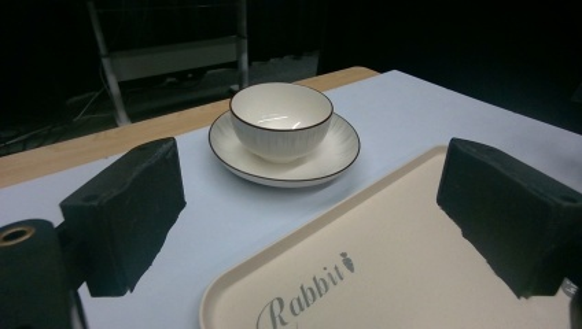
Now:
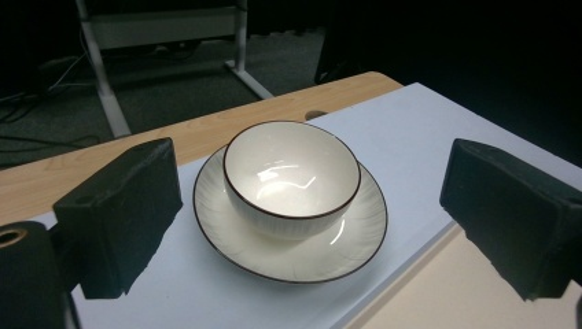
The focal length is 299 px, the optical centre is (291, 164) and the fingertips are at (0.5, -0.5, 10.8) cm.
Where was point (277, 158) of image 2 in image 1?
[272, 110]
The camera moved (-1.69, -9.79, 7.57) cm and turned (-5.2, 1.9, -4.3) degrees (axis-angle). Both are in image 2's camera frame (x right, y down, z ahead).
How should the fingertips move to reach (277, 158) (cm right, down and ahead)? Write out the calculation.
Match in image 1: (272, 110)
Lens distortion: small
Without the rotation = (272, 110) rotated by (5.2, -1.9, 4.3) degrees = (267, 80)
Shift in y = 80 - 158 = -78 px
Pixels from centre = 80 - 164 = -84 px
Depth = (focal length * move down - pixels from centre * move ahead) / shift = (299 * (-9.79) - (-84) * 7.57) / (-78) = (-2927.21 - (-635.88)) / (-78) = -2291.33 / (-78) = 29.4 cm
Right of the camera = (x - centre x) * depth / focal length = (277 - 291) * 29.4 / 299 = -1.4 cm
Down from the camera = (y - centre y) * depth / focal length = (158 - 164) * 29.4 / 299 = -0.6 cm
From the fingertips = (right, down, depth) - fingertips = (-1.4, -0.6, 29.4) - (0.5, -0.5, 10.8) = (-1.9, -0.1, 18.6) cm
Between the fingers? no
